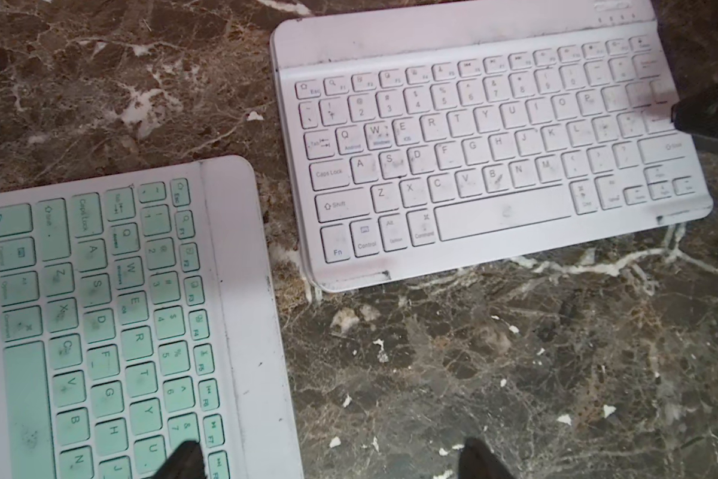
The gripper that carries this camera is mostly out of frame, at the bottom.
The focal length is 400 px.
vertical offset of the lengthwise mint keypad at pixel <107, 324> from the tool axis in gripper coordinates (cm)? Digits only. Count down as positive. 4.3
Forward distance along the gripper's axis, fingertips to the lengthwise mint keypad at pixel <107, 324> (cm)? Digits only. 10.1
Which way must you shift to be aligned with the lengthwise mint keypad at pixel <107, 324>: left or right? left
